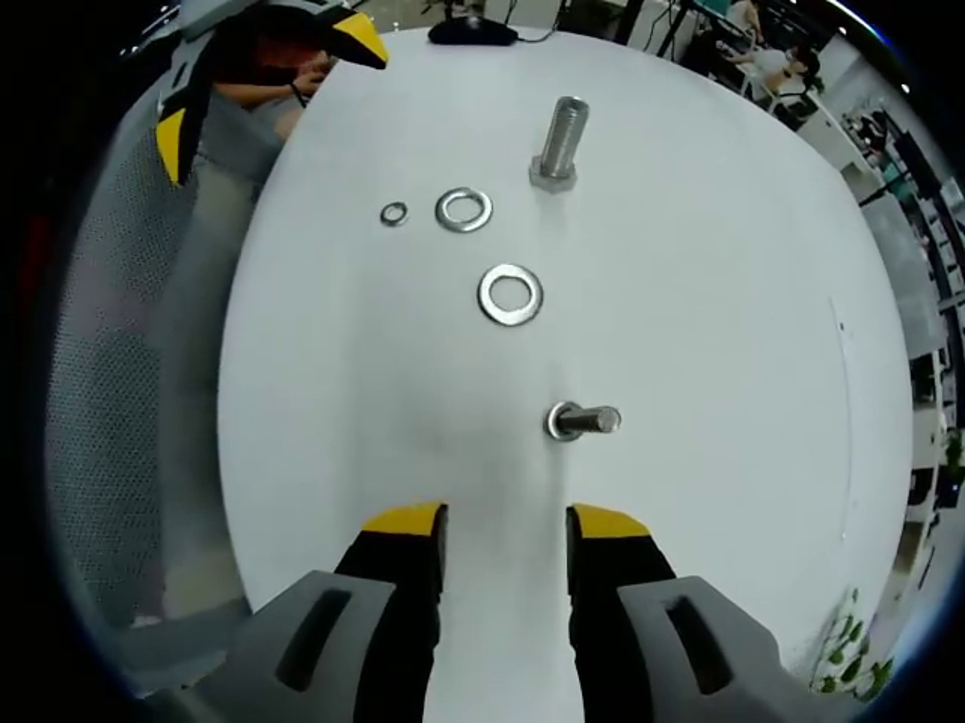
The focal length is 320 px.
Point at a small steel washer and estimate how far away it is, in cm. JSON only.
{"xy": [501, 271], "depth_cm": 17.2}
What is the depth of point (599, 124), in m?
0.210
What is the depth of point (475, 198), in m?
0.182
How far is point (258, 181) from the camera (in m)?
0.188
